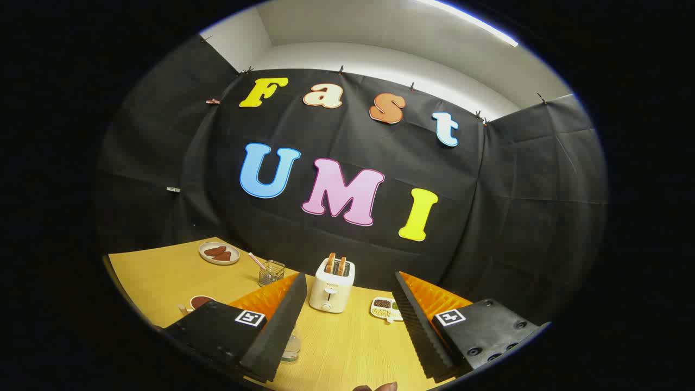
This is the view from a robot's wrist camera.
(1) I'd like the distance from the camera to the straw near (256,260). Round it.
Solution: The depth is 53 centimeters.
(2) Is the point at (253,108) at less than 64 centimeters from the camera?
Solution: no
(3) i need the depth for the white toaster near (332,290)
Round it.
Solution: 45 centimeters.
(4) Can you tell me whether the point at (445,216) or the point at (437,319) is closer to the camera?
Solution: The point at (437,319).
(5) Between the white toaster near (332,290) and the point at (460,164), how far is it? Round it.
Solution: Estimated: 93 centimeters.
